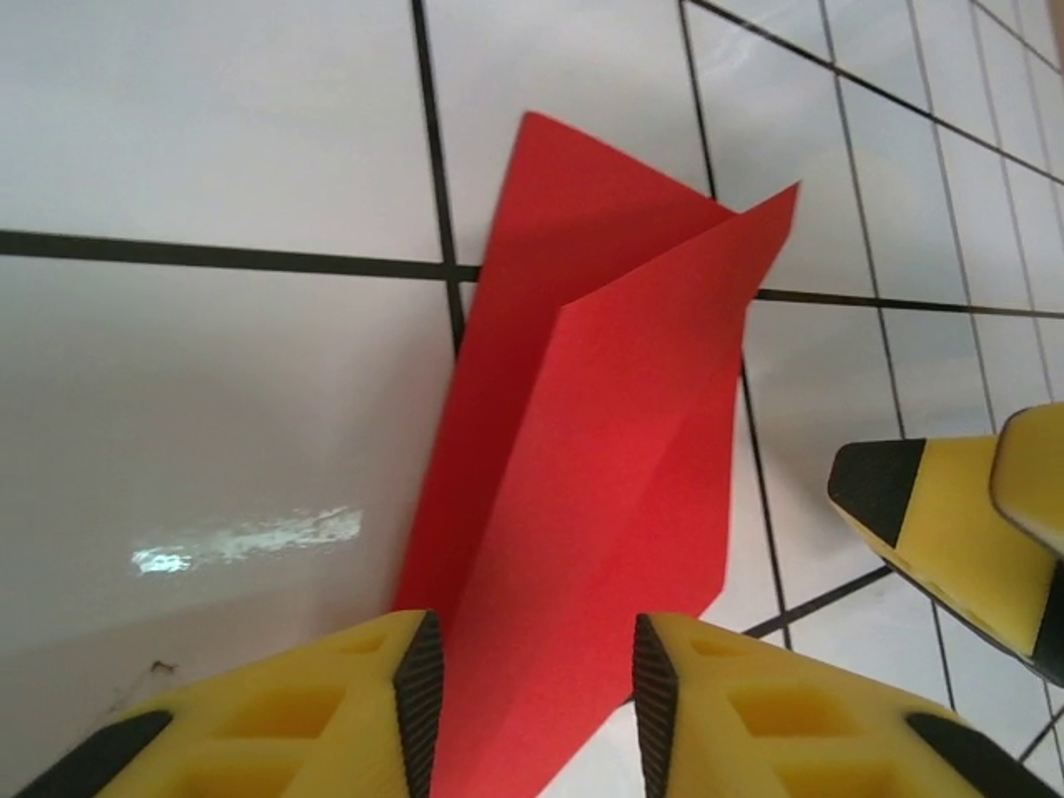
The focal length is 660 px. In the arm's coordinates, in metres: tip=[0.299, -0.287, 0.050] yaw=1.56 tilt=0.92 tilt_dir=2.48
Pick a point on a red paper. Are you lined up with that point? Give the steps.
Red paper: pixel (577, 489)
Where the gripper would land if it went straight down: (407, 620)
Error right in the picture ≈ 0.032 m
Error up in the picture ≈ 0.025 m
Picture right, in the arm's axes = (cos(yaw), sin(yaw)) = (cos(1.56), sin(1.56)) = (0.011, 1.000)
Picture up, in the arm's axes = (-sin(yaw), cos(yaw)) = (-1.000, 0.011)
Move = error right × picture right + error up × picture up = 0.032 × (0.011, 1.000) + 0.025 × (-1.000, 0.011) = (-0.025, 0.032) m
Goal = tip + move = (0.299, -0.287) + (-0.025, 0.032) = (0.274, -0.255) m
Length of the move = √((-0.025)² + 0.032²) = 0.041 m
Lined up (within 0.02 m)? 0.041 ≥ 0.02, so no
